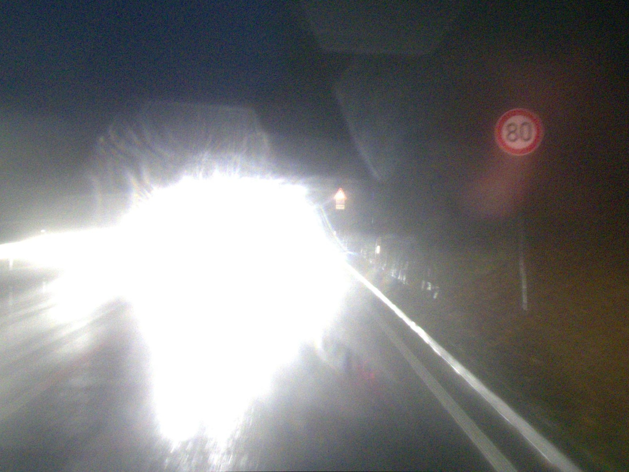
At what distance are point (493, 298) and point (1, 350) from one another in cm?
1017

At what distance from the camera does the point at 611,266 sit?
56.5 feet

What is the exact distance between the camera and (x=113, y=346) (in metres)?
15.4

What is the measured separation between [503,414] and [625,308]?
15.5ft

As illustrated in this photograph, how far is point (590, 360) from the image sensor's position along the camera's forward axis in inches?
499

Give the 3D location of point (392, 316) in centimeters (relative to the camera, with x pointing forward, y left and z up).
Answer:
(2021, -117, -119)

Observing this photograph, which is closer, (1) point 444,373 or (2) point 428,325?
(1) point 444,373

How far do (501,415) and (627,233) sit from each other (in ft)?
28.6

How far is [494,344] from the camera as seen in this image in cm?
1521

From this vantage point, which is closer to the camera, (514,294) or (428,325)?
(428,325)

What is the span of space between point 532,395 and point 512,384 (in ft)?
2.89

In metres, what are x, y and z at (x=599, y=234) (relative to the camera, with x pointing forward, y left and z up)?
(20.45, -4.33, 0.02)

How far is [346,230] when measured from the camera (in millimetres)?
71444

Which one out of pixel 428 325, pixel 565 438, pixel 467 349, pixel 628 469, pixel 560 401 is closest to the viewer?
pixel 628 469

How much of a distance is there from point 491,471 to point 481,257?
44.0 ft

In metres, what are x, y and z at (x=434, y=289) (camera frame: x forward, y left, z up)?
(23.86, -2.13, -0.94)

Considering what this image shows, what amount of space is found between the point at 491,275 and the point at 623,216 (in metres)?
2.30

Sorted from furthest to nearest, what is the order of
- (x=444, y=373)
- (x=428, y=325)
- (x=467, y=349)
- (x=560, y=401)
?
(x=428, y=325) → (x=467, y=349) → (x=444, y=373) → (x=560, y=401)

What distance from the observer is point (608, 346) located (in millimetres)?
12936

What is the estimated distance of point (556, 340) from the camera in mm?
14482

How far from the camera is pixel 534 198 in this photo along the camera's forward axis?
2231 cm

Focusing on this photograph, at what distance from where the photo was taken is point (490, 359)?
1353cm

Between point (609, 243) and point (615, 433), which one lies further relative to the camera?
point (609, 243)
